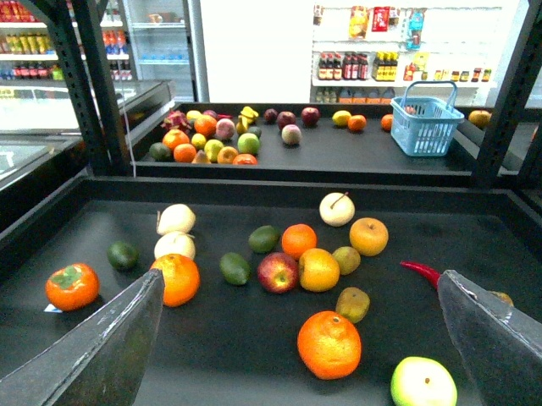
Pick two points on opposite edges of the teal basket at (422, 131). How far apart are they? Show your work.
Actual size ≈ 26.3 cm
Edges: (393, 118), (463, 118)
Size in pixels = 463 - 393 = 70 px
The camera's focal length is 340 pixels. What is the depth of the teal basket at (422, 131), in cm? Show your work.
Distance = focal length * actual size / size in pixels = 340 * 26.3 / 70 = 127.7 cm
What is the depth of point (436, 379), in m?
0.443
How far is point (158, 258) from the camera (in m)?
0.690
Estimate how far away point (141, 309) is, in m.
0.085
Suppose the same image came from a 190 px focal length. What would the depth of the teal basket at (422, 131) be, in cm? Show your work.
Distance = focal length * actual size / size in pixels = 190 * 26.3 / 70 = 71.4 cm
